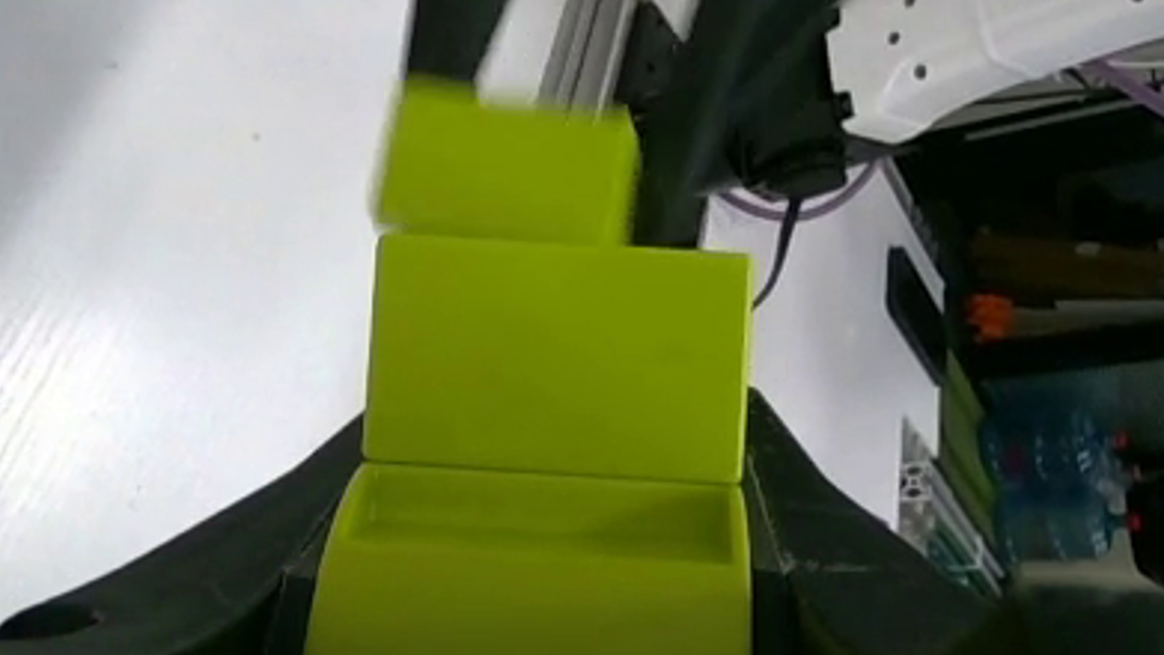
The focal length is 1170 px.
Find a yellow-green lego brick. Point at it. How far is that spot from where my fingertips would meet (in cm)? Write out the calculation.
Where the fingertips would meet: pixel (550, 412), depth ~ 14.9 cm
Yellow-green lego brick: pixel (522, 358), depth ~ 9.7 cm
Ahead = object depth - fingertip depth = 9.7 - 14.9 = -5.2 cm
Right of the fingertips ~ 0.0 cm
Down from the fingertips ~ -1.0 cm
Distance = sqrt(ahead**2 + right**2 + down**2) = sqrt((-5.2)**2 + 0.0**2 + (-1.0)**2) = 5.3 cm
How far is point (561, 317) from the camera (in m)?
0.098
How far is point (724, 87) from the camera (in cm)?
16.3
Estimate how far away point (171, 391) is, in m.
0.385
